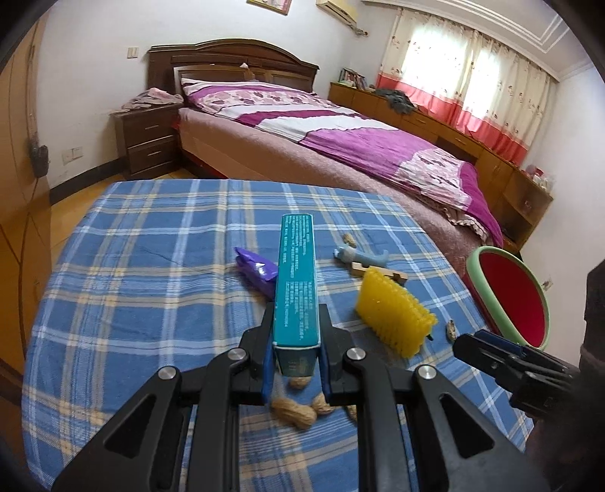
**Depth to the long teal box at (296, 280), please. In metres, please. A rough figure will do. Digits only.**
0.11

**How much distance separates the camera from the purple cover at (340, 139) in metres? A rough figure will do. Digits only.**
0.91

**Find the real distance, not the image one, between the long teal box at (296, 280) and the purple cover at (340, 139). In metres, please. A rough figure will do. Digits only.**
0.95

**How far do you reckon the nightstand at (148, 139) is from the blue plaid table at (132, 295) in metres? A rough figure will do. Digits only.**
1.52

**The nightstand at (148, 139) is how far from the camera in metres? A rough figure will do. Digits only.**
1.17

